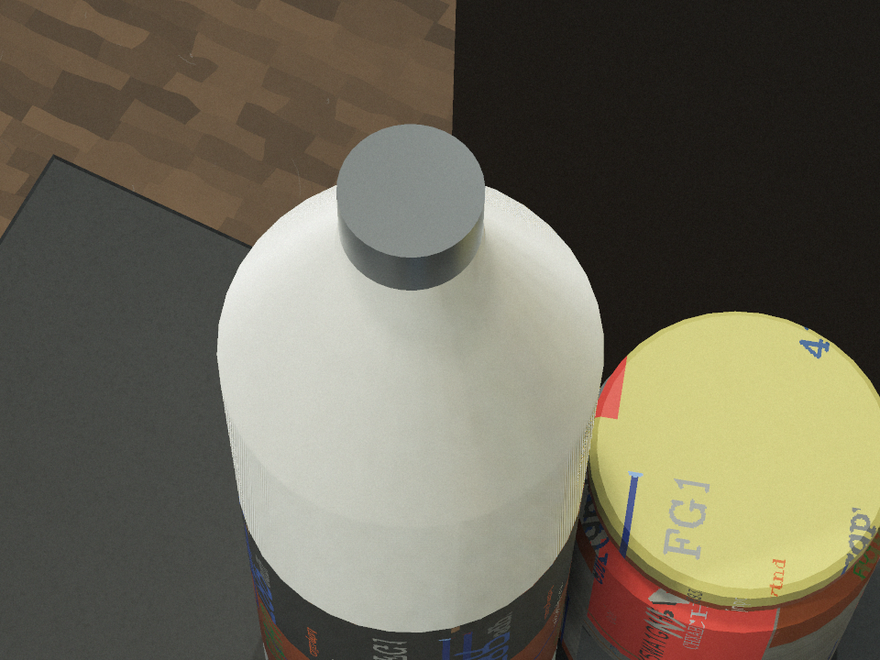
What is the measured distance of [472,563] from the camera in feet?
2.100

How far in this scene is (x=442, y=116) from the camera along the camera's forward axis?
1919mm

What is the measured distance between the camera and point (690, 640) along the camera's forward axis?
0.737 m

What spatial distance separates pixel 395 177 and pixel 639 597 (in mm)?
209

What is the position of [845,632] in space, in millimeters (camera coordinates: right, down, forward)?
(124, 93, 843)

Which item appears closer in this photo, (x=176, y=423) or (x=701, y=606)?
(x=701, y=606)

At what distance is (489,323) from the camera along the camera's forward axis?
22.96 inches

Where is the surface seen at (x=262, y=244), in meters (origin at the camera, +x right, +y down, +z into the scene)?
(-0.040, -0.020, 0.629)

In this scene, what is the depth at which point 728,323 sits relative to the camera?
73.9cm

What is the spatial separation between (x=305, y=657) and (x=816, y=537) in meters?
0.139

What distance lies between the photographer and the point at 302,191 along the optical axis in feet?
6.216

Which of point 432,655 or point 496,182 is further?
point 496,182

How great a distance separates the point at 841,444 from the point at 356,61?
1.241 metres

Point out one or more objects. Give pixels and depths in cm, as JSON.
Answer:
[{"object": "jar", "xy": [726, 498], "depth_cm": 71.9}]

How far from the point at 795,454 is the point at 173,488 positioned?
22.3 centimetres

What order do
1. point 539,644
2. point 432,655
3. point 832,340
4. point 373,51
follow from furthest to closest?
point 373,51 > point 832,340 > point 539,644 > point 432,655

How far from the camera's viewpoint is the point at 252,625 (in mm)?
842

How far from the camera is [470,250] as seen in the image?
56.1 centimetres
